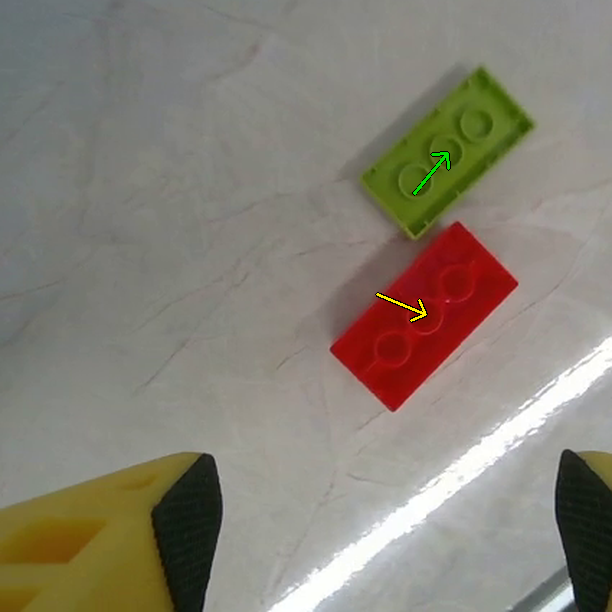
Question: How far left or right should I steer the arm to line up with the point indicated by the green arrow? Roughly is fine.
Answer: right by 2 cm

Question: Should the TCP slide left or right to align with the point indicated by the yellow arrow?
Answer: right

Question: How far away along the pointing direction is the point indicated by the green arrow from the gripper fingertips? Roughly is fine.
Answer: 14 cm

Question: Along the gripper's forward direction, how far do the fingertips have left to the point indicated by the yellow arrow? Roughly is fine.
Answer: 10 cm

